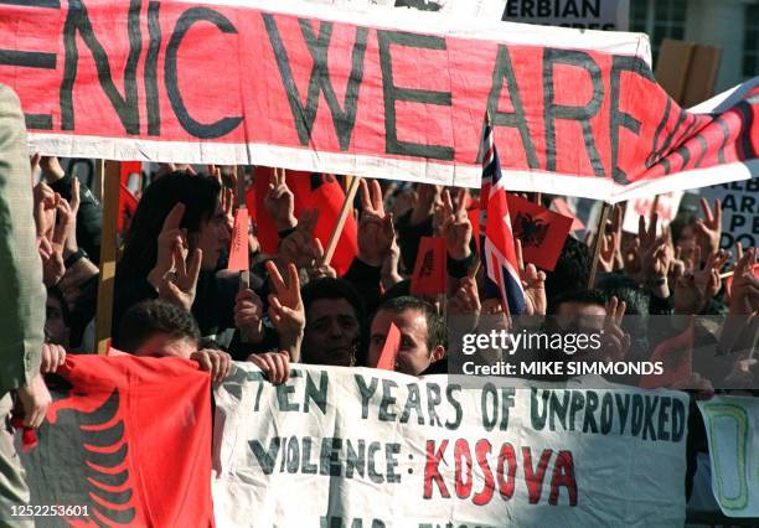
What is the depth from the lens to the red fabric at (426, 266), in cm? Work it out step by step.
Edges: (432, 236), (427, 296)
Physical span across the line of sight ≈ 25.6 cm
Apparent span = √((432 - 427)² + (296 - 236)²) = 60 px
Focal length ≈ 3440 px
Distance = focal length × physical span / apparent span = 3440 × 25.6 / 60 = 1467.7 cm
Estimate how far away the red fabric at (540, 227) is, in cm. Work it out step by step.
Edges: (507, 196), (572, 224)
Physical span across the line of sight ≈ 31.8 cm
Apparent span = √((572 - 507)² + (224 - 196)²) = 71 px
Distance = focal length × physical span / apparent span = 3440 × 31.8 / 71 = 1540.7 cm
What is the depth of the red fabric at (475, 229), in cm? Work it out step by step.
Edges: (475, 207), (475, 251)
Physical span across the line of sight ≈ 21.9 cm
Apparent span = 251 - 207 = 44 px
Distance = focal length × physical span / apparent span = 3440 × 21.9 / 44 = 1712.2 cm
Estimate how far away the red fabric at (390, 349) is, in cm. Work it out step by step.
Edges: (393, 322), (383, 369)
Physical span across the line of sight ≈ 17.6 cm
Apparent span = √((393 - 383)² + (369 - 322)²) = 48 px
Distance = focal length × physical span / apparent span = 3440 × 17.6 / 48 = 1261.3 cm
